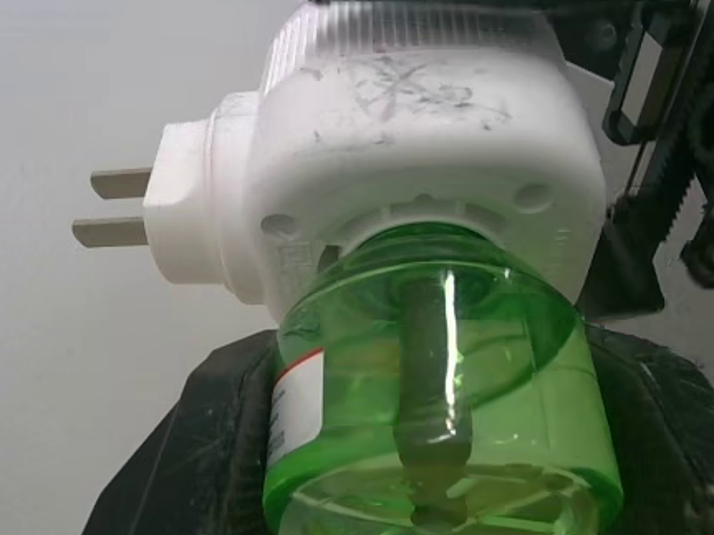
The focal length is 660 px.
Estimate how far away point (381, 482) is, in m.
0.066
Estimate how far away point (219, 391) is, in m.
0.073
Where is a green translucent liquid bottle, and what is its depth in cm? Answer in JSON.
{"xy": [441, 441], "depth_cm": 6.3}
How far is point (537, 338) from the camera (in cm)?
7.1
